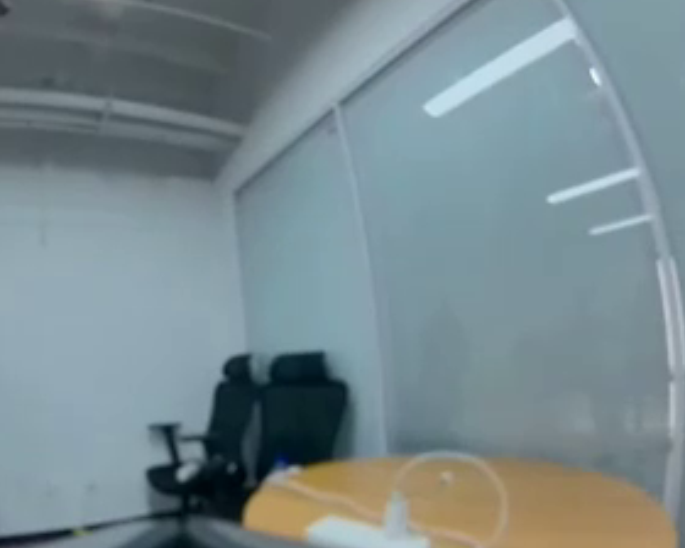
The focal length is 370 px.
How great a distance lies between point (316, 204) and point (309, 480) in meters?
1.38

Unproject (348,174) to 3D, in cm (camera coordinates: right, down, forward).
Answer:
(4.0, -46.4, 183.2)

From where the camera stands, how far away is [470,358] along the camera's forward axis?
4.462 ft

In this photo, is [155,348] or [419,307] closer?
[419,307]

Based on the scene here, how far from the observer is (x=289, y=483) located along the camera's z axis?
3.115 feet

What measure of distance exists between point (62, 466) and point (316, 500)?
5.936 feet

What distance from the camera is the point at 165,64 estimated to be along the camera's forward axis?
8.325 ft

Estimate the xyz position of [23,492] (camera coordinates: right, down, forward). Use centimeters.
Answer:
(-175.2, 126.8, 131.7)

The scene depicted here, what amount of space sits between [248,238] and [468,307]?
1529 millimetres

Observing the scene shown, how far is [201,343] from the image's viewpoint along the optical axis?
2350 mm

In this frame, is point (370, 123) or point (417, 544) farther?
point (370, 123)

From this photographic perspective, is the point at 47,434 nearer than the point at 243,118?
Yes

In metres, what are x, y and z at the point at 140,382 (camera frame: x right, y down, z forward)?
(-1.234, 0.677, 2.001)

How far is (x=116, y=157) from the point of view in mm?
2257

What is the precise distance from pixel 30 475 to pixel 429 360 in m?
2.23

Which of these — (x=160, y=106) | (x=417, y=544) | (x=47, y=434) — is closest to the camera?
(x=417, y=544)

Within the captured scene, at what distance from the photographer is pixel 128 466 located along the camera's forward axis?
182.0cm

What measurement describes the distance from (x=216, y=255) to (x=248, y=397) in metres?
1.09

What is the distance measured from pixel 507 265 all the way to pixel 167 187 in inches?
86.26

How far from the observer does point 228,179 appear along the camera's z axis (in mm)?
2623

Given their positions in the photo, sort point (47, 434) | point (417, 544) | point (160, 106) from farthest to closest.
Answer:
point (160, 106) → point (47, 434) → point (417, 544)

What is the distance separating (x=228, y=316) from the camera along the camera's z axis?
252.6cm

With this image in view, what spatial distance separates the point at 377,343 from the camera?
5.391ft
